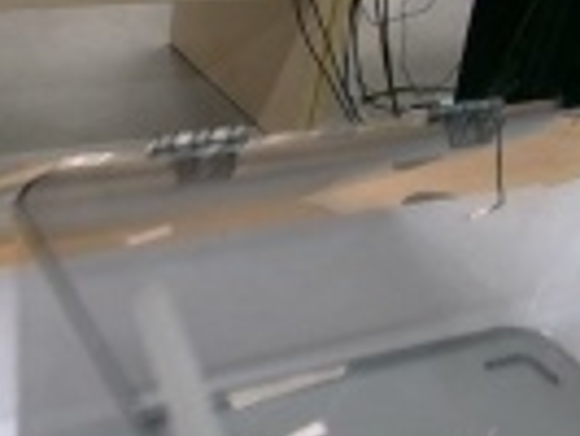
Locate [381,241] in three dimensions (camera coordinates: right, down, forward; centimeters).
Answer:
(3.1, 0.9, 34.3)

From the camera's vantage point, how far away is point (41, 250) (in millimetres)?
219

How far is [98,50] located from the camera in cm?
212.1

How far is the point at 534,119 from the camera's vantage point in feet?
1.143

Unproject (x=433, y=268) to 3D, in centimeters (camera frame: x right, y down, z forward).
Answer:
(5.3, 1.9, 36.9)

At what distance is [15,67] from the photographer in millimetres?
1978

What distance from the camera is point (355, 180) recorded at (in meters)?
0.318

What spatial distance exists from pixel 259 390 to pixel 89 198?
0.111m

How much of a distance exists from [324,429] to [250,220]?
3.22 inches

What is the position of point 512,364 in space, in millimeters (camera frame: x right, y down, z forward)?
(85, 57, 381)

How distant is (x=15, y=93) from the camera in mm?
1873

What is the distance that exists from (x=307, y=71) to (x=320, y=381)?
4.747 ft

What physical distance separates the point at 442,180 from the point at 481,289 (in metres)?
0.073

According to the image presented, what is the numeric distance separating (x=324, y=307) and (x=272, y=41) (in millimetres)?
1479

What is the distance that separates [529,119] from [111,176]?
15.9 cm

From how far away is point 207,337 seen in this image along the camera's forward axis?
1.074 feet

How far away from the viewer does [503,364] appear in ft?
1.245

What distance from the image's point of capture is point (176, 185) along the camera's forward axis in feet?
0.911
